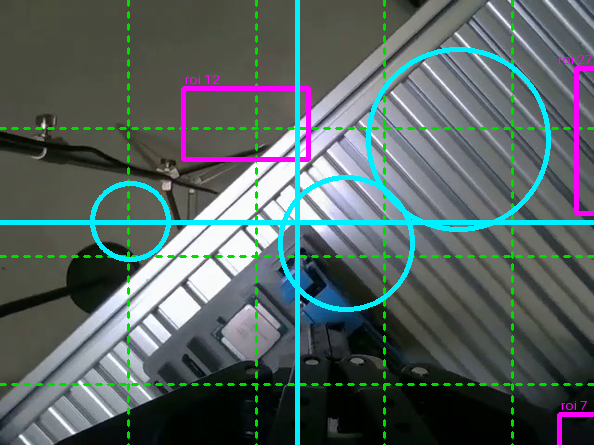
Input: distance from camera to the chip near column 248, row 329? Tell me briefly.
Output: Looks like 12.9 inches.
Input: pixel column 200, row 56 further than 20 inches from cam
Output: Yes.
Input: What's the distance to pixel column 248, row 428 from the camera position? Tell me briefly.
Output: Somewhere near 4.2 inches.
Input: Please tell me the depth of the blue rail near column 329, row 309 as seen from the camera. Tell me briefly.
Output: It's 7.2 inches away.
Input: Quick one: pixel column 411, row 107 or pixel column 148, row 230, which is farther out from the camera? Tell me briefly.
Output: pixel column 148, row 230
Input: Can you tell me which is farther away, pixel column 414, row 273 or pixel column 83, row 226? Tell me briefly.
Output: Pixel column 83, row 226 is further.
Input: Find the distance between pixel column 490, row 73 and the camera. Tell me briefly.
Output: Close to 13.3 inches.
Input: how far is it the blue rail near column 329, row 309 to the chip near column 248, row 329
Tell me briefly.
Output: 6.5 inches
